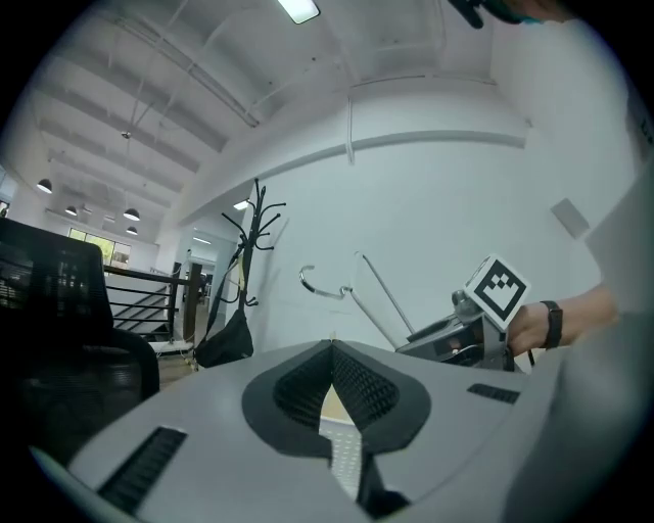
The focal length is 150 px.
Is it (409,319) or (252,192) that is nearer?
(409,319)

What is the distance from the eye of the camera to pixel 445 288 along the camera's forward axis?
1.983ft

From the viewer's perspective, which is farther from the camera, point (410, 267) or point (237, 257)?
point (237, 257)

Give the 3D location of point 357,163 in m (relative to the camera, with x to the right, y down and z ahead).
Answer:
(0.180, -0.660, 0.928)

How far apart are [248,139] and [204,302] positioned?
4676 mm

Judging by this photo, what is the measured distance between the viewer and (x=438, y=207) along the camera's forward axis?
0.68 m

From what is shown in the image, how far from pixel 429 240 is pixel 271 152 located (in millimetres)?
1639

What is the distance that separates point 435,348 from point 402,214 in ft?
2.42

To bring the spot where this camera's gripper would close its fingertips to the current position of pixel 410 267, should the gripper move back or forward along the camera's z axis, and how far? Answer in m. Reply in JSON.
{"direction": "forward", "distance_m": 0.577}

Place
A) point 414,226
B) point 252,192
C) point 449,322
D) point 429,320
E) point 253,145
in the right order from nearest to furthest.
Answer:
1. point 449,322
2. point 429,320
3. point 414,226
4. point 252,192
5. point 253,145

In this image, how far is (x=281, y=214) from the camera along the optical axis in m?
1.10

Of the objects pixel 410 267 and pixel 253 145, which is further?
pixel 253 145

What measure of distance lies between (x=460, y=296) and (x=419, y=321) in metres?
0.52

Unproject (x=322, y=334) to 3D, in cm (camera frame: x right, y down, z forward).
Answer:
(-4.2, 38.9, 78.6)

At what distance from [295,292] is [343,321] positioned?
1.097 feet

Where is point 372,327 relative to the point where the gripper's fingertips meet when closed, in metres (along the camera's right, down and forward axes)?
(0.194, 0.260, 0.587)

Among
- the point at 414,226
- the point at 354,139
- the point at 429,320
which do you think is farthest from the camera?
the point at 354,139

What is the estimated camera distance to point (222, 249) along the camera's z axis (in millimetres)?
3892

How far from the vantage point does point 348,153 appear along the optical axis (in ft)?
3.13

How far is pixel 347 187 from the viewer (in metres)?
0.92

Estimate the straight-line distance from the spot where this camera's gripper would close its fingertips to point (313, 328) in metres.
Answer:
0.78

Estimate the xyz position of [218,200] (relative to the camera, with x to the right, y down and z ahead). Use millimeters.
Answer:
(-1528, -842, 1765)

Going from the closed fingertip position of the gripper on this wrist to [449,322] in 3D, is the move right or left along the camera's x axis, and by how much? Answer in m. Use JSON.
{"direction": "right", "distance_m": 0.168}

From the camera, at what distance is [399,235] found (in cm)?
73.6

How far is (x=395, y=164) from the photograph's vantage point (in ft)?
2.68

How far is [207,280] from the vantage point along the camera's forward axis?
14.052 feet

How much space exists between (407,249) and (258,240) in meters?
1.05
